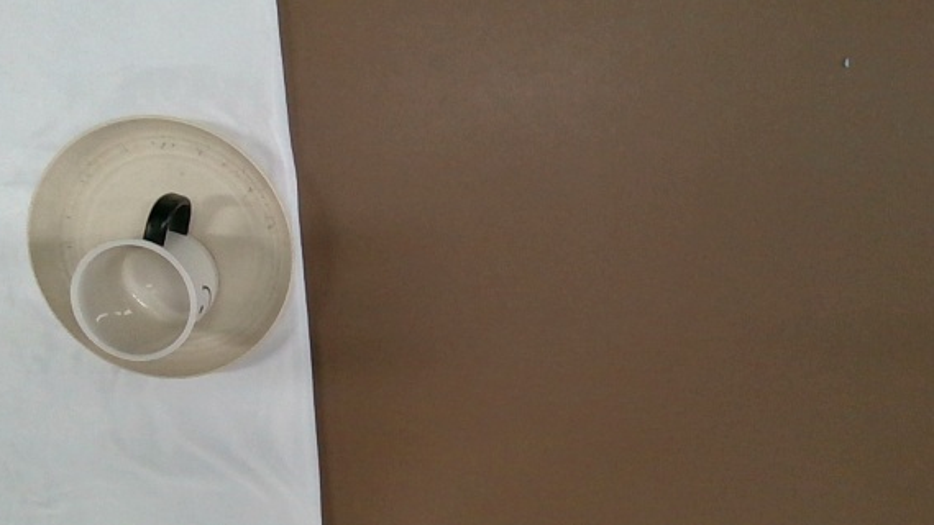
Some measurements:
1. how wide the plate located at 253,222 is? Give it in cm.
About 22.7 cm.
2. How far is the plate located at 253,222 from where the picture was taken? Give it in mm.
About 555 mm.
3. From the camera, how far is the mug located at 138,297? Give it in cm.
About 57.0 cm.
